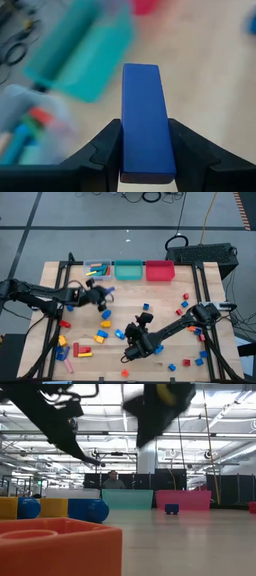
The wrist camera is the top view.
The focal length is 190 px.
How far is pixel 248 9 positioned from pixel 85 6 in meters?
0.283

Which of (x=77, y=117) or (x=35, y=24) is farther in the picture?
(x=35, y=24)

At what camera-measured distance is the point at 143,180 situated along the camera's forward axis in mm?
86

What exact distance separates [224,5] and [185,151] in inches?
12.55

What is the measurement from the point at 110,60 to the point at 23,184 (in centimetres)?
27.4

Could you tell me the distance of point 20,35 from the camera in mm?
2140

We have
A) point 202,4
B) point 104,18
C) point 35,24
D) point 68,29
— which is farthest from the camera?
point 35,24

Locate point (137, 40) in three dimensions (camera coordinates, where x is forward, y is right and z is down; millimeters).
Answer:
(336, 17, -100)

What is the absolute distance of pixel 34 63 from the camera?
310 mm

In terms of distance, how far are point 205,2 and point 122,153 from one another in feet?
1.098

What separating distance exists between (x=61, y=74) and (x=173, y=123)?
12.04 inches

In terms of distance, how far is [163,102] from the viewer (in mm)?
108

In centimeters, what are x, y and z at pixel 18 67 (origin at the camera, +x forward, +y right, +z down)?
(186.6, -110.9, -28.3)

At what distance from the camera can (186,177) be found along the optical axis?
0.076 metres

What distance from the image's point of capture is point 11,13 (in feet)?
7.806

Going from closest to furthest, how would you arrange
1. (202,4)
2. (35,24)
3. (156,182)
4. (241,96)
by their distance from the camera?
(156,182), (241,96), (202,4), (35,24)

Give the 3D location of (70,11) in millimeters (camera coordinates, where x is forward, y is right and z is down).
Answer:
(344, -107, -156)

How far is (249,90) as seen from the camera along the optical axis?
0.759ft

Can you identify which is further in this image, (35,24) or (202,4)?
(35,24)

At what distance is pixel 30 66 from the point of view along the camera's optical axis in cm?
30.5

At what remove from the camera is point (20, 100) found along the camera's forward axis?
308mm

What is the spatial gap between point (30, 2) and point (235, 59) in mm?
2882

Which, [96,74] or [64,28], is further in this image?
[64,28]
